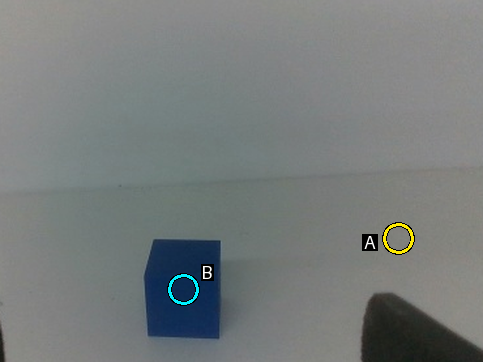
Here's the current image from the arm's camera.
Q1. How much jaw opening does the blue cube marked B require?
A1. Looks like 5.0 centimetres.

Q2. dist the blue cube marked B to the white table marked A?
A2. approx 23.0 centimetres

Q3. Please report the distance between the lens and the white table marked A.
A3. 52.0 centimetres.

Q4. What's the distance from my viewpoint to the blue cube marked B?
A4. Around 39.6 centimetres.

